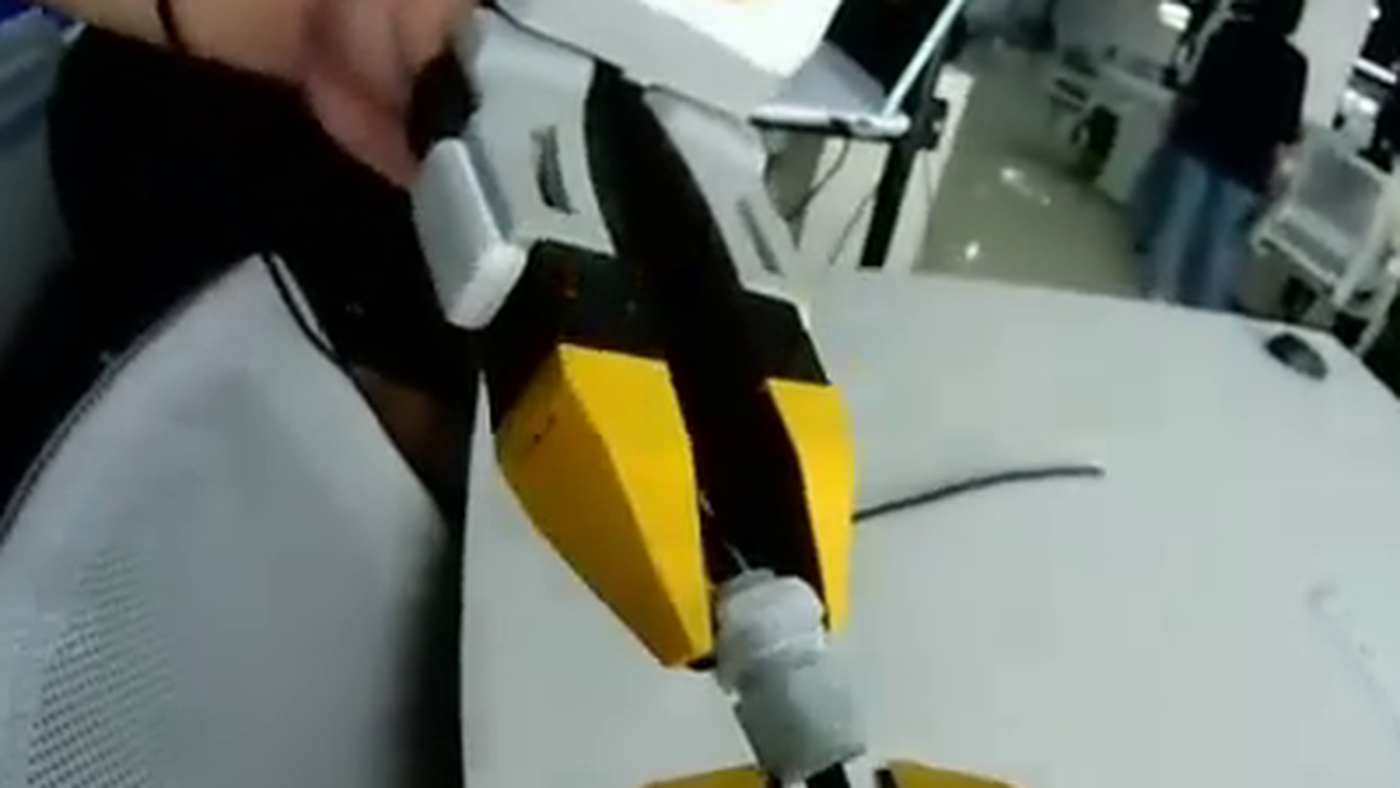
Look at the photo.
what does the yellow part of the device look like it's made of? it looks like hard plastic.
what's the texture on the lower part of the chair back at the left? rows of tiny dots, like mesh
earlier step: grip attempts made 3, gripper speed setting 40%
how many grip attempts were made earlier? 3 attempts
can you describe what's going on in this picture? someone's hand is at the top left, near a grey, black and yellow device that's held over a pale table. a whitish cylindrical piece sits at the device's lower end, and a dark cord lies on the table. in the blurry background a person in a dark top and jeans stands near some chairs and desks.
